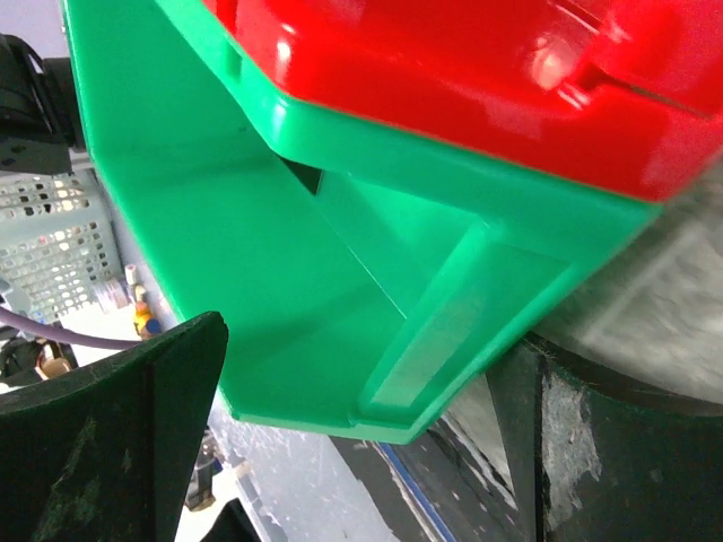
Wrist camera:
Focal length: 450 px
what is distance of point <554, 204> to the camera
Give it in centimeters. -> 6.8 centimeters
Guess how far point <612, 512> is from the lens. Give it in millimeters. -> 72 millimeters
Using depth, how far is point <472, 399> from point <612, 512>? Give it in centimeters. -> 10.1 centimeters
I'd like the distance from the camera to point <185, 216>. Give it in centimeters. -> 19.1 centimeters
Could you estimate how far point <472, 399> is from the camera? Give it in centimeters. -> 17.3 centimeters
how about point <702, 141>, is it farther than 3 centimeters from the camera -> yes
